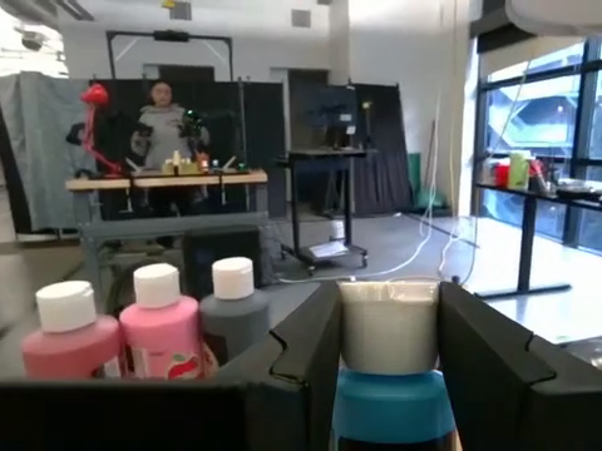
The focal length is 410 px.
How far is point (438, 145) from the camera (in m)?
5.173
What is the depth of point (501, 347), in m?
0.069
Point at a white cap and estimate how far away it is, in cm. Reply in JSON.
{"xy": [64, 300], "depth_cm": 23.1}
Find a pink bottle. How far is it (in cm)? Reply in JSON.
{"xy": [73, 348], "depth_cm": 23.0}
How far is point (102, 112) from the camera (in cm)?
272.4
